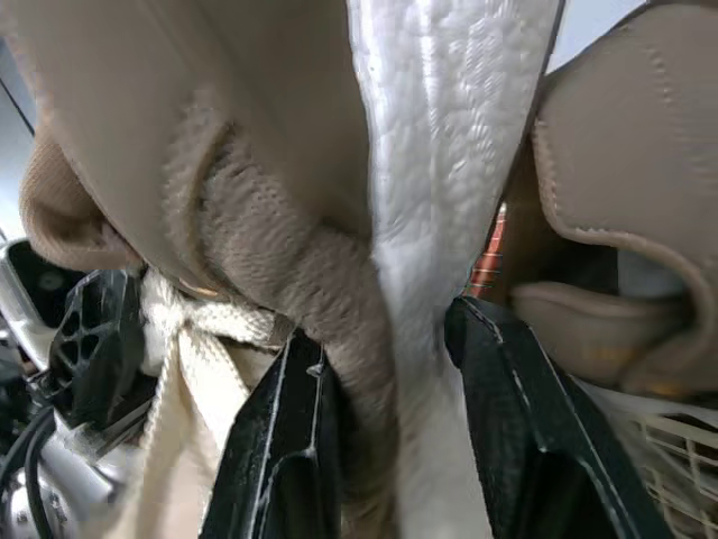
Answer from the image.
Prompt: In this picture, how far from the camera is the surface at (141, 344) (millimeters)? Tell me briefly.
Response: The camera is separated from the surface at (141, 344) by 133 millimeters.

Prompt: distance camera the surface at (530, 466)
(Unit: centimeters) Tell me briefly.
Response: In camera coordinates, the surface at (530, 466) has a depth of 6.1 centimeters.

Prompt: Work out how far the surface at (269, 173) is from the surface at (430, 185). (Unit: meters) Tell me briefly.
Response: The 3D distance between the surface at (269, 173) and the surface at (430, 185) comes to 0.030 meters.

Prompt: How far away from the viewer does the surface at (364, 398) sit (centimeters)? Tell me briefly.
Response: The surface at (364, 398) has a depth from the camera of 7.8 centimeters.

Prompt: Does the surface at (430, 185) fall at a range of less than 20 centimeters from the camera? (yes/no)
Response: yes

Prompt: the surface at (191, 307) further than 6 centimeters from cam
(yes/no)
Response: yes

